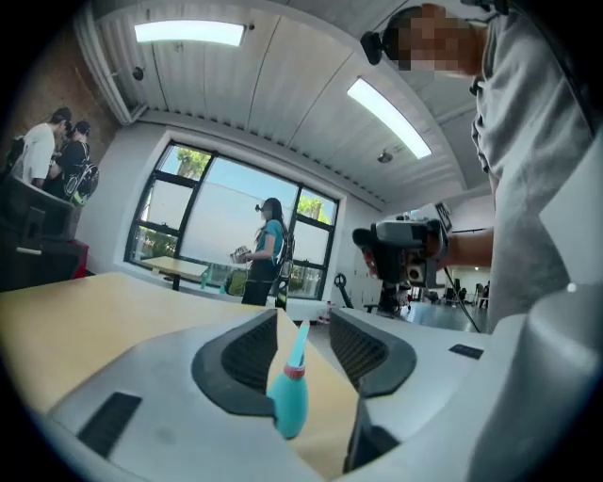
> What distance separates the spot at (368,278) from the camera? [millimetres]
2366 millimetres.
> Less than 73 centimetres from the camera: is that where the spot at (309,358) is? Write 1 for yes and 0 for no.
1
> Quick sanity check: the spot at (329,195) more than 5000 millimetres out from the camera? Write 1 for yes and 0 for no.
0
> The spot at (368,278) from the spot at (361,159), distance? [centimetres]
206.7 centimetres.
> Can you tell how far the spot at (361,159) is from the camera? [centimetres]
212.2 centimetres.
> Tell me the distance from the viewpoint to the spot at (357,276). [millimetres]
2256 millimetres.
